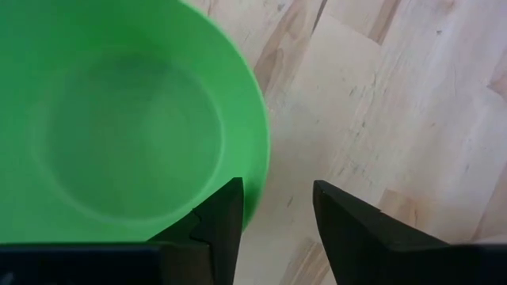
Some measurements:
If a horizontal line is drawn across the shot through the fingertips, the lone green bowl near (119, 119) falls above it.
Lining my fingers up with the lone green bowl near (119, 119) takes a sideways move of 7.8 centimeters to the left.
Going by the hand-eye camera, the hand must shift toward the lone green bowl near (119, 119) up.
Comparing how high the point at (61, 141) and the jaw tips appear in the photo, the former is higher.
